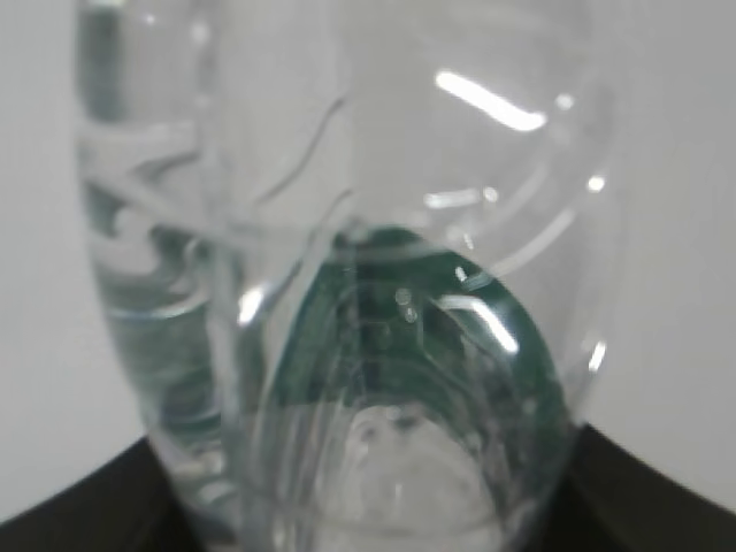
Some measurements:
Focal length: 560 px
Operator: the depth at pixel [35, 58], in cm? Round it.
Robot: 32 cm
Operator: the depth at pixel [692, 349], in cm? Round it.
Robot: 26 cm
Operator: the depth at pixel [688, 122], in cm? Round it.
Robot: 26 cm
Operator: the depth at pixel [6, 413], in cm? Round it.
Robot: 29 cm
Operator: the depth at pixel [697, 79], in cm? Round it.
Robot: 26 cm
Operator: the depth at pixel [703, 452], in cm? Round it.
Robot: 25 cm
